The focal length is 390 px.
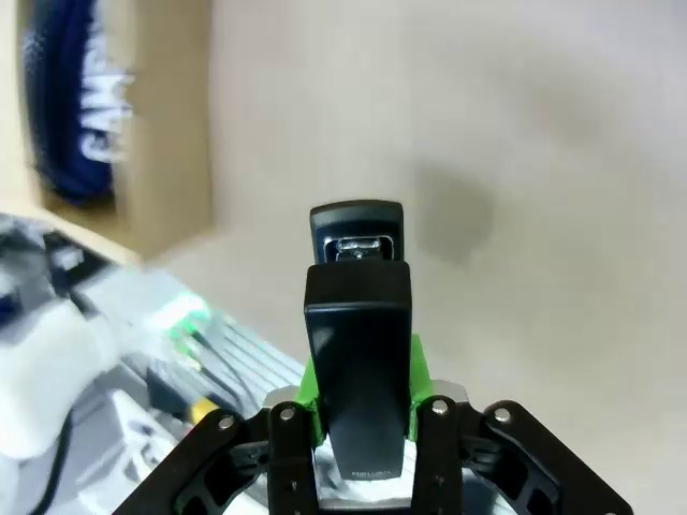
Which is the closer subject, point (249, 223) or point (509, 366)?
point (509, 366)

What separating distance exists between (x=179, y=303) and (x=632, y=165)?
1.842 feet

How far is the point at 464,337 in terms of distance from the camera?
0.807ft

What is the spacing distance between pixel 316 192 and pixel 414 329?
0.113 m

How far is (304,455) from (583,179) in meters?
0.182

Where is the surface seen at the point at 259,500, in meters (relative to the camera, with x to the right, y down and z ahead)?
(-0.167, 0.470, 0.673)

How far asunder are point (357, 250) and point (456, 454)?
0.073 meters

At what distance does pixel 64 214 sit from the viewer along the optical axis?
0.953 feet

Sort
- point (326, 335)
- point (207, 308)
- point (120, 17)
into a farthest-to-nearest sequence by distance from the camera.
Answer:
1. point (207, 308)
2. point (120, 17)
3. point (326, 335)

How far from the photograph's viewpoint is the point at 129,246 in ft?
0.820

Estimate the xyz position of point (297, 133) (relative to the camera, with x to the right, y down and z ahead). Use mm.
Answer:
(-29, -84, 239)

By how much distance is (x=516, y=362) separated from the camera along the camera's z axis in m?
0.234

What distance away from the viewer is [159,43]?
0.639ft

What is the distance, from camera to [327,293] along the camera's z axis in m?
0.099

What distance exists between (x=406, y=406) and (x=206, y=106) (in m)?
0.239

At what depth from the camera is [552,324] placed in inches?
8.36

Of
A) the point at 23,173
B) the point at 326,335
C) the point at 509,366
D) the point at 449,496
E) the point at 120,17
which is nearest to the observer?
the point at 449,496

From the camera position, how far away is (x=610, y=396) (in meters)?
0.208

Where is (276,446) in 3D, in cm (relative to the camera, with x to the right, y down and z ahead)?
(-1.7, 4.5, 9.0)

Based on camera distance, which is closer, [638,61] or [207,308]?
[638,61]

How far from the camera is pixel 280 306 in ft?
1.026

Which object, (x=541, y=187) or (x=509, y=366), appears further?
(x=509, y=366)

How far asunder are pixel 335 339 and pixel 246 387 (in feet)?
1.956
